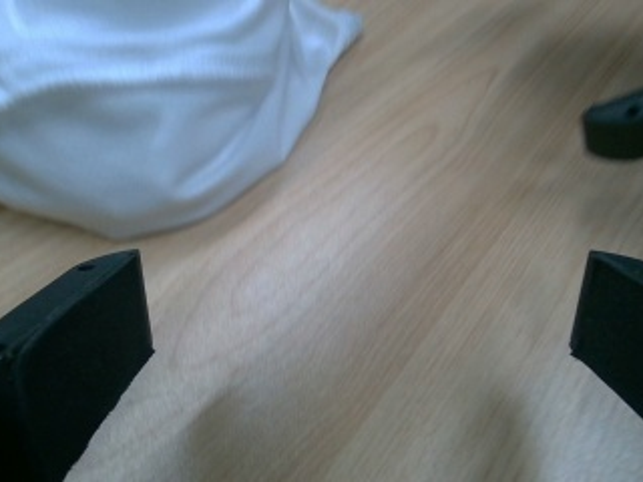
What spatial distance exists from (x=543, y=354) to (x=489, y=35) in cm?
15.9

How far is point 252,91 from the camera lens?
13.6 centimetres

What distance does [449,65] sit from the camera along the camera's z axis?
0.630 feet

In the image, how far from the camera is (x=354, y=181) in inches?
5.96

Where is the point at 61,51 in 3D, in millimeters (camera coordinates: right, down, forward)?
(-66, -48, 108)

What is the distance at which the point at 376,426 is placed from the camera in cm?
10.4

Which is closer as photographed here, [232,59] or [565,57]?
[232,59]

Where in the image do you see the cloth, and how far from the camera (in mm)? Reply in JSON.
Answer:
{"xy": [109, 111], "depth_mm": 114}

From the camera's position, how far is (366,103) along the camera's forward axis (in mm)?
177

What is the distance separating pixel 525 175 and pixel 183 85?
0.116 metres

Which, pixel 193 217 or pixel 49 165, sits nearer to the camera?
pixel 49 165

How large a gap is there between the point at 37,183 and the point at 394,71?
14.4 centimetres

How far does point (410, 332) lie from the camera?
0.388 feet

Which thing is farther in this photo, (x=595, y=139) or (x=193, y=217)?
(x=193, y=217)

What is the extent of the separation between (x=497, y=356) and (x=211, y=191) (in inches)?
3.73

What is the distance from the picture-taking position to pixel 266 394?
109 millimetres

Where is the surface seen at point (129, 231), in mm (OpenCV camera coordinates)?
(-61, -3, 136)

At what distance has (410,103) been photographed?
0.177 m
